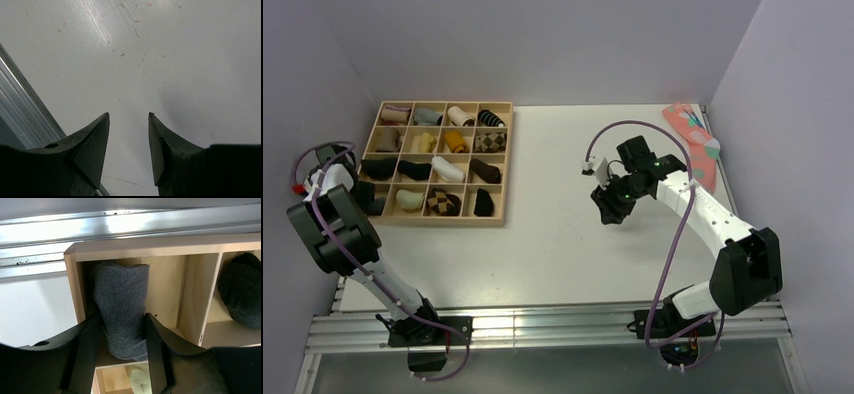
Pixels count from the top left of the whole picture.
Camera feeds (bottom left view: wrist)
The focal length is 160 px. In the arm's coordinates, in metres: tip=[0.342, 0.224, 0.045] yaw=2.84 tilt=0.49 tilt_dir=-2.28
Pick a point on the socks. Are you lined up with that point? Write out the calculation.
Socks: at (120, 308)
Spot straight below the gripper: (123, 316)
Error right in the picture ≈ -0.005 m
Error up in the picture ≈ 0.018 m
Picture right, in the arm's axes = (cos(yaw), sin(yaw)) = (cos(2.84), sin(2.84)) = (-0.955, 0.297)
Picture up, in the arm's axes = (-sin(yaw), cos(yaw)) = (-0.297, -0.955)
Move = error right · picture right + error up · picture up = -0.005 · (-0.955, 0.297) + 0.018 · (-0.297, -0.955) = (-0.001, -0.019) m
Target = tip + move = (0.342, 0.224) + (-0.001, -0.019) = (0.341, 0.205) m
Distance to move = √((-0.001)² + (-0.019)²) = 0.019 m
Lined up (within 0.02 m)? 0.019 < 0.02, so yes
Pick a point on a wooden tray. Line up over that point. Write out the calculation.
Wooden tray: at (163, 241)
Spot straight below the gripper: (123, 316)
Error right in the picture ≈ 0.034 m
Error up in the picture ≈ 0.066 m
Picture right, in the arm's axes = (cos(yaw), sin(yaw)) = (cos(2.84), sin(2.84)) = (-0.955, 0.297)
Picture up, in the arm's axes = (-sin(yaw), cos(yaw)) = (-0.297, -0.955)
Move = error right · picture right + error up · picture up = 0.034 · (-0.955, 0.297) + 0.066 · (-0.297, -0.955) = (-0.052, -0.053) m
Target = tip + move = (0.342, 0.224) + (-0.052, -0.053) = (0.290, 0.171) m
Distance to move = √((-0.052)² + (-0.053)²) = 0.074 m
Lined up already (within 0.02 m)? 0.074 ≥ 0.02, so no
